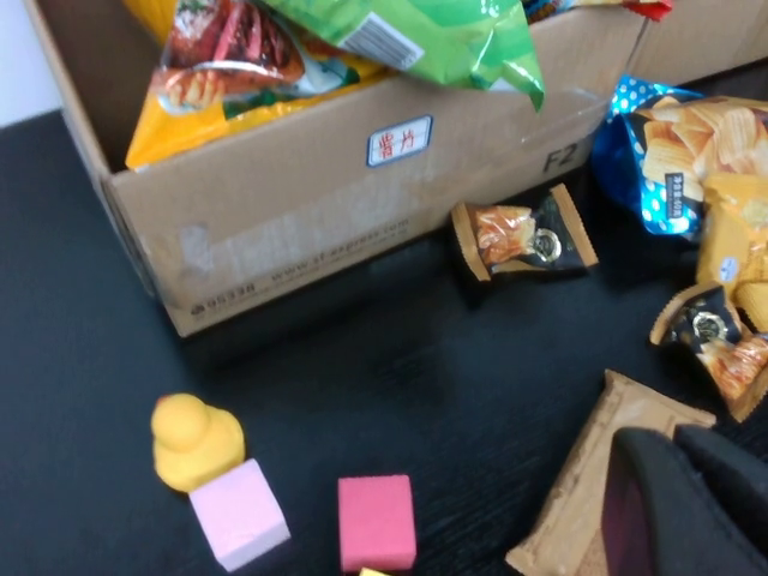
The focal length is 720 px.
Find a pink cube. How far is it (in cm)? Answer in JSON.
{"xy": [377, 531], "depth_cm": 36.4}
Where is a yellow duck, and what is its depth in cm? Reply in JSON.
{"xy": [198, 437], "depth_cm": 38.1}
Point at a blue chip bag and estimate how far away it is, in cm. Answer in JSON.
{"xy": [663, 191], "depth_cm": 46.2}
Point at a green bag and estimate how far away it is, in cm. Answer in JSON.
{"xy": [449, 42], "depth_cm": 30.8}
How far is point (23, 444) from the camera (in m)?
0.409
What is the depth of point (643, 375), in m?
0.448
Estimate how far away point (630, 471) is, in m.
0.100
